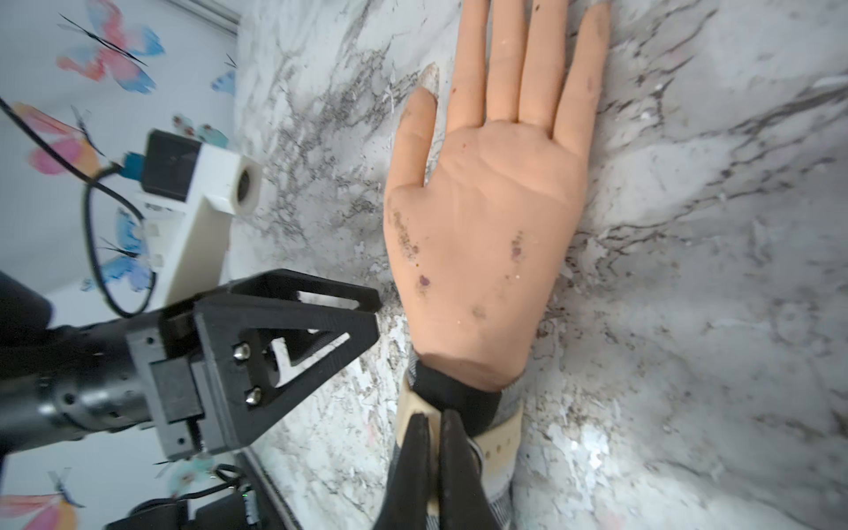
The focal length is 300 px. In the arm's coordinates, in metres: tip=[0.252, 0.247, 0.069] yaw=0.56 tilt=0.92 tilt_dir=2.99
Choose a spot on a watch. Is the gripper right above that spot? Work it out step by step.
Watch: pixel (500, 441)
Where the gripper would land: (524, 387)
Error right in the picture ≈ 0.011 m (measured parallel to the ground, though from here the point appears left of the landing spot)
Error up in the picture ≈ -0.007 m
Picture right, in the arm's axes = (cos(yaw), sin(yaw)) = (cos(0.56), sin(0.56)) = (0.847, 0.531)
Picture up, in the arm's axes = (-sin(yaw), cos(yaw)) = (-0.531, 0.847)
Move = error right × picture right + error up × picture up = 0.011 × (0.847, 0.531) + (-0.007) × (-0.531, 0.847) = (0.013, 0.000) m
New position = tip + move = (0.252, 0.247) + (0.013, 0.000) = (0.265, 0.247) m
Distance to move = √(0.013² + 0.000²) = 0.013 m
Lined up (within 0.02 m)? 0.013 < 0.02, so yes
